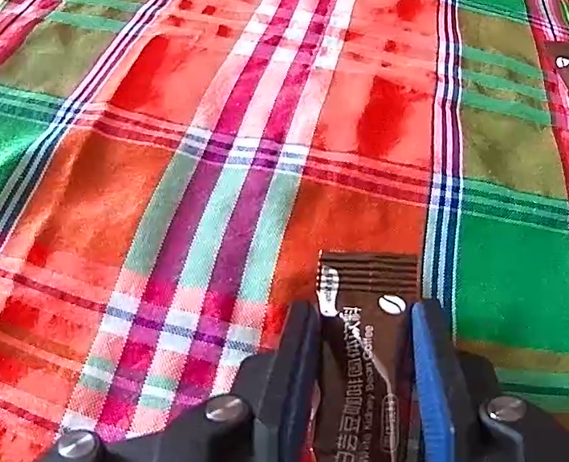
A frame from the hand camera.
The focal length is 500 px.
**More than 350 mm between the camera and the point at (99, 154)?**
No.

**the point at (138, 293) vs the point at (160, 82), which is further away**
The point at (160, 82).

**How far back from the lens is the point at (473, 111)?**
178 mm.

